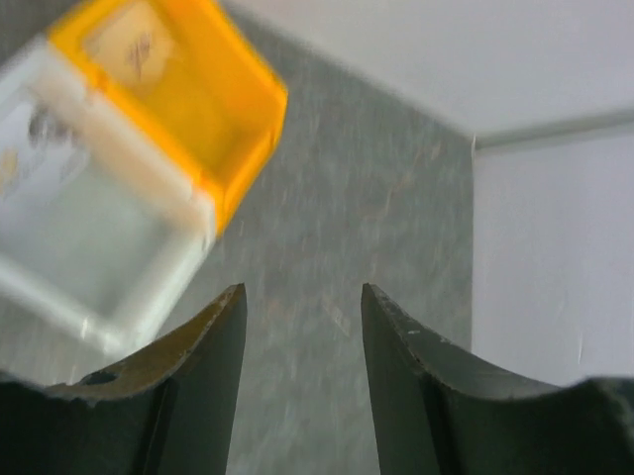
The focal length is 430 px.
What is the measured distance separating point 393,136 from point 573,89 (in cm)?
25.2

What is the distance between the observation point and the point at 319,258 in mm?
503

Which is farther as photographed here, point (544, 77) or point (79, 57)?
point (544, 77)

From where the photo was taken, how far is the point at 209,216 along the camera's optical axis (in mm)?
315

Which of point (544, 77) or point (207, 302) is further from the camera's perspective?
point (544, 77)

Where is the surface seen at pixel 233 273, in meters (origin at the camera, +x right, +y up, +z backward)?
(-0.082, -0.035, -0.416)

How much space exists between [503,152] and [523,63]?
11.65 inches

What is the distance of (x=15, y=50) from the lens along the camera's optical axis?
0.290m

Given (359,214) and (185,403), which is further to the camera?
(359,214)

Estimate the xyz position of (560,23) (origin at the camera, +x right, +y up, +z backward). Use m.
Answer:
(0.249, 0.220, -0.441)

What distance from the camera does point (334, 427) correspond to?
51.5 cm

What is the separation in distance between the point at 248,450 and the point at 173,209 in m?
0.257

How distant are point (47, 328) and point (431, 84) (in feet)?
1.746

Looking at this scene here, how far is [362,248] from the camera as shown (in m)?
0.563

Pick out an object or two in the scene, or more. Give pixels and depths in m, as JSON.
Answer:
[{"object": "orange bin", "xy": [169, 70], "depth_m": 0.345}]

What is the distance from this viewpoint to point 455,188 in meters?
0.759

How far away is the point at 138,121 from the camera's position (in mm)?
275

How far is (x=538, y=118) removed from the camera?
70.7 cm
